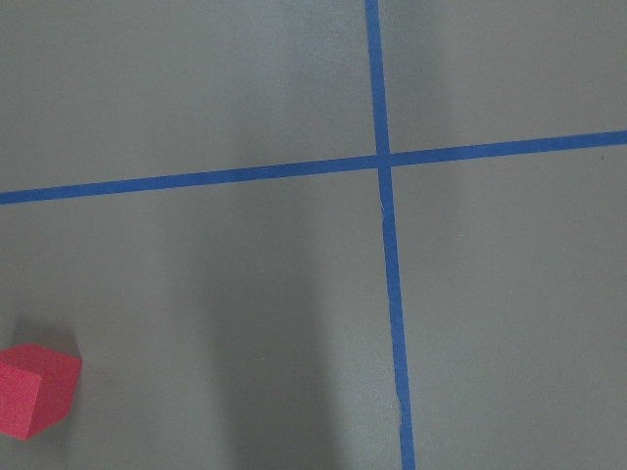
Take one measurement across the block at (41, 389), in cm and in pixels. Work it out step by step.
Physical size ~ 6.6 cm
Endpoints: (41, 347), (41, 431)
Size in the image = 431 - 347 = 84 px
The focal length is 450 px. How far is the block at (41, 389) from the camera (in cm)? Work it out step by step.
Distance from the camera = focal length * physical size / size in the image = 450 * 6.6 / 84 = 35.4 cm
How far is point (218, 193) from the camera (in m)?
0.365
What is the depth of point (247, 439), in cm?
36.2
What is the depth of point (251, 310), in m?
0.362
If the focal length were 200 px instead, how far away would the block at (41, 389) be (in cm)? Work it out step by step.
Distance from the camera = focal length * physical size / size in the image = 200 * 6.6 / 84 = 15.7 cm
